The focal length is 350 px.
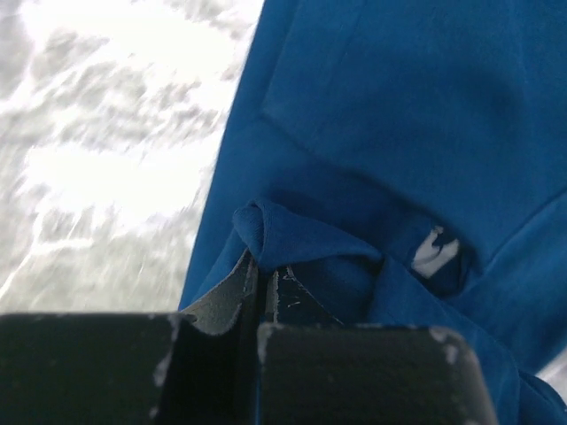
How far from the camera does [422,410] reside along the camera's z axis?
0.095 ft

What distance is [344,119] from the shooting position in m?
0.149

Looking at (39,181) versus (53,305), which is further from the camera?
(53,305)

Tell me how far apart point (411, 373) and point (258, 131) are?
5.27 inches

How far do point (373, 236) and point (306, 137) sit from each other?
58mm

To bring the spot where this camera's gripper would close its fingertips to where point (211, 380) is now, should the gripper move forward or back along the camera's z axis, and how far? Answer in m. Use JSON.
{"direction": "back", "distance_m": 0.097}

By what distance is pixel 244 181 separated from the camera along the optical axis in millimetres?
160

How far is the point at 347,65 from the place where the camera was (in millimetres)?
142

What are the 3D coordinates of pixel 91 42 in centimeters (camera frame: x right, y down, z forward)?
(-7.6, -6.9, 13.7)

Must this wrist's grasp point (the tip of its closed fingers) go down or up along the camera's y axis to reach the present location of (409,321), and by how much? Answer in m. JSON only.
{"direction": "down", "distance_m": 0.028}

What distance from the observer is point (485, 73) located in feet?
0.473

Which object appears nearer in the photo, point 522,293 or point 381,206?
point 381,206

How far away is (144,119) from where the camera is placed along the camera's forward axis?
0.489 feet

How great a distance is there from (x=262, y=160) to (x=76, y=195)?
8.8cm

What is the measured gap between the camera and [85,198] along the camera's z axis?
0.160 meters

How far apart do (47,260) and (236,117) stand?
0.390 feet

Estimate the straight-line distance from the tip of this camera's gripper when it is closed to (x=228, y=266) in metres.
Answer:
0.022

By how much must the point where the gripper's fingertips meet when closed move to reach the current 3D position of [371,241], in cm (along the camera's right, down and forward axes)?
(4.9, -0.5, 2.0)

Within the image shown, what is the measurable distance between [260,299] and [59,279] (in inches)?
5.30

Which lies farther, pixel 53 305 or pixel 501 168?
pixel 53 305

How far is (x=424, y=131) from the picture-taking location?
152 millimetres

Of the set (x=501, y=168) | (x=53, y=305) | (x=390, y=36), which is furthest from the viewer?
(x=53, y=305)

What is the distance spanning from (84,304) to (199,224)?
3.06 inches

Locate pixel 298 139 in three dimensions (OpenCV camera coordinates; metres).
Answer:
(0.007, -0.033, 0.152)

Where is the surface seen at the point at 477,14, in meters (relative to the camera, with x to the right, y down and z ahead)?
(0.077, -0.079, 0.136)

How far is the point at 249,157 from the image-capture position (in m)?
0.156

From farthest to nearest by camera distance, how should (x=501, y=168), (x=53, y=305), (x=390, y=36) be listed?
1. (x=53, y=305)
2. (x=501, y=168)
3. (x=390, y=36)
